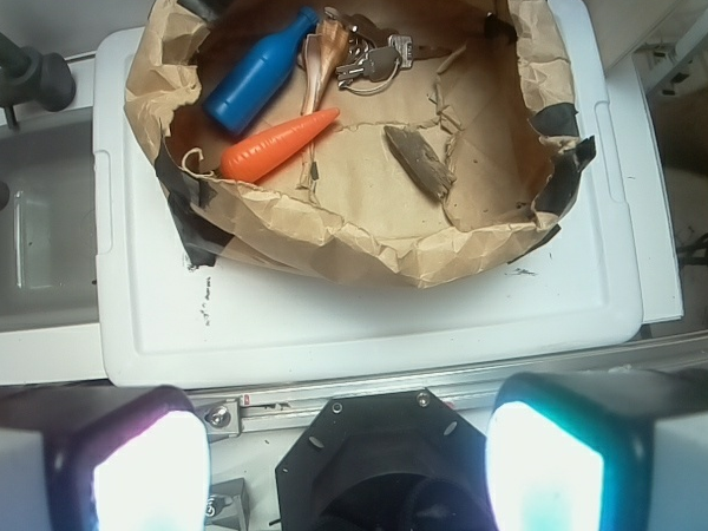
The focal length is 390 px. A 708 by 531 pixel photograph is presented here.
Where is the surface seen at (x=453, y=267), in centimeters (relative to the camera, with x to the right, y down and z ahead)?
(5.1, 0.1, 20.0)

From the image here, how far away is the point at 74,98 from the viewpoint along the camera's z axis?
30.8cm

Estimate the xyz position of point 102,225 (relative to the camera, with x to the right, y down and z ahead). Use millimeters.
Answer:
(-200, -32, 295)

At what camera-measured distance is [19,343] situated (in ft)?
0.943

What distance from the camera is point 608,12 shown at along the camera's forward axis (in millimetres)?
283

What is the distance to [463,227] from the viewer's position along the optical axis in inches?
11.81

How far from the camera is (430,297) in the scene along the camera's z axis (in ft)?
0.977

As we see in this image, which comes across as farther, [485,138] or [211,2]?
[485,138]

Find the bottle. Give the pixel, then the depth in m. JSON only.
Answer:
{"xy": [260, 71], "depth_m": 0.286}

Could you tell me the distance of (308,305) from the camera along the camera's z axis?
29.5 centimetres

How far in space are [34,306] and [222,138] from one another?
0.206 meters

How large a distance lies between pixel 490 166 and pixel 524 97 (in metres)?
0.093

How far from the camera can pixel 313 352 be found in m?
0.291

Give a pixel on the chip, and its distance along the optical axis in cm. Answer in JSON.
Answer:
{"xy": [418, 164], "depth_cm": 29.2}

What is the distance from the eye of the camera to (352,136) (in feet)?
1.014

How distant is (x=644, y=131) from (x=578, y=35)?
95mm

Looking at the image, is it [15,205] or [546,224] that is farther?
[15,205]

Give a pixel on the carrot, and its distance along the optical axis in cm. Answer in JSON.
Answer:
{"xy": [279, 145], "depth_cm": 28.5}

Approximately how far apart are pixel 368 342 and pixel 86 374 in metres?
0.224
